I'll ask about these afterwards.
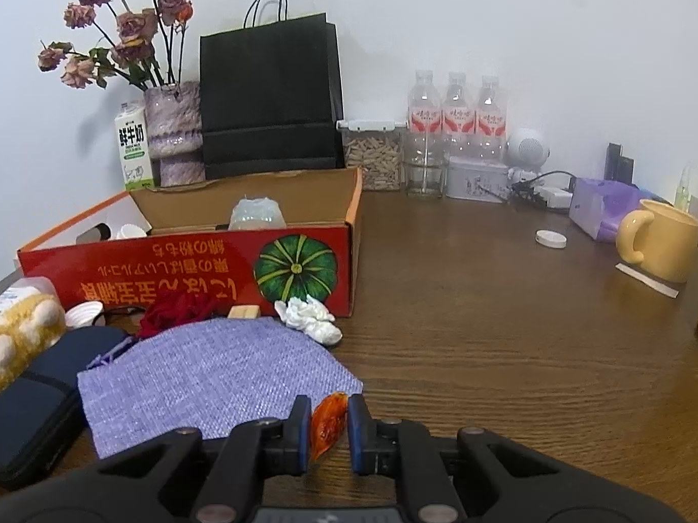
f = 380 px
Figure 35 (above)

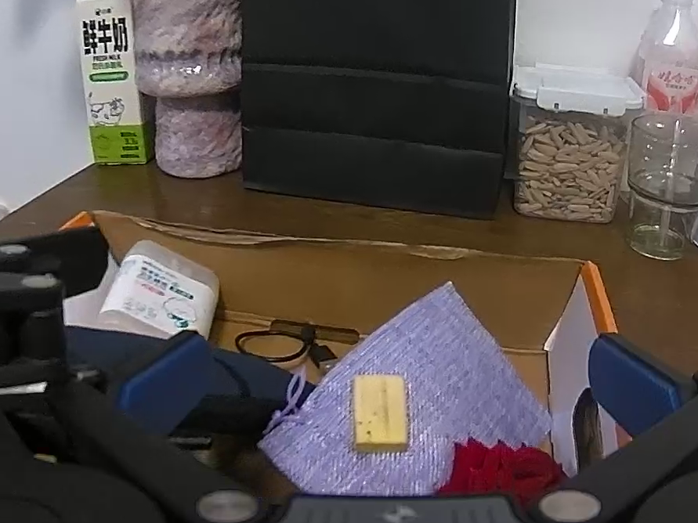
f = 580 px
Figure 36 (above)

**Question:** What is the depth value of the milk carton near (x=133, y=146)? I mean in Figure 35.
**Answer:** Around 693 mm.

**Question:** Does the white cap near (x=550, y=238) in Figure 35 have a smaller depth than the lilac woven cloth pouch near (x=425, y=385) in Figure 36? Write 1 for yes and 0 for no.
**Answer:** 0

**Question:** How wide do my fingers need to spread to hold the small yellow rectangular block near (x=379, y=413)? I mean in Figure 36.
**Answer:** Around 23 mm.

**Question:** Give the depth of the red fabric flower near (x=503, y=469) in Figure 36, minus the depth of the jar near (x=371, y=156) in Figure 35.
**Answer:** -414 mm.

